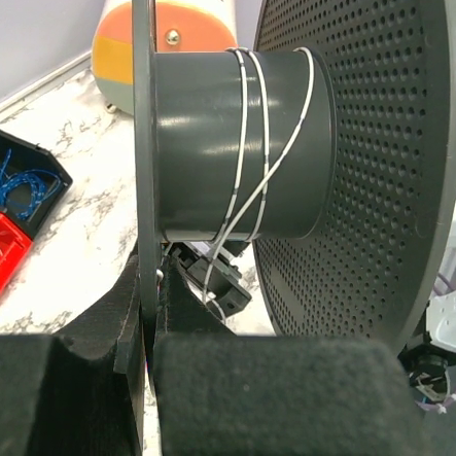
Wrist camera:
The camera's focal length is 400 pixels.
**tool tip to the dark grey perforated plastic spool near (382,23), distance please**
10.5cm

